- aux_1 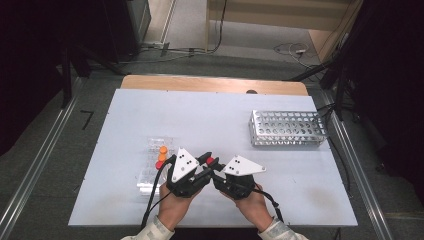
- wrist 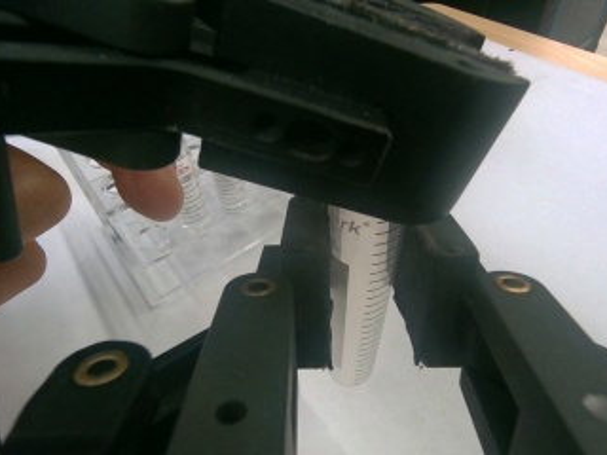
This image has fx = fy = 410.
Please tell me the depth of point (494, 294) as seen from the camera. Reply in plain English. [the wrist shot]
The picture puts point (494, 294) at a depth of 77 millimetres.

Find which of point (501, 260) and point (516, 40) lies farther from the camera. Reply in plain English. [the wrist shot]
From the camera's viewpoint, the farther of point (501, 260) and point (516, 40) is point (516, 40).

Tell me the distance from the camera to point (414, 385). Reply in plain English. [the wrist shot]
From the look of it, point (414, 385) is 183 millimetres from the camera.

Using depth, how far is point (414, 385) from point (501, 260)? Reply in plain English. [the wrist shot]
The straight-line distance between point (414, 385) and point (501, 260) is 93 millimetres.

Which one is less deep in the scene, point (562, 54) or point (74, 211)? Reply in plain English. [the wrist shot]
In the depth comparison of point (562, 54) and point (74, 211), the closer one is point (74, 211).

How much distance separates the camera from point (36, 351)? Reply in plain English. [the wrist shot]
The scene depth at point (36, 351) is 212 millimetres.

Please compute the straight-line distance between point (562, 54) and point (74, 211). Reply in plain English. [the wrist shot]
Point (562, 54) and point (74, 211) sit about 505 millimetres from each other.

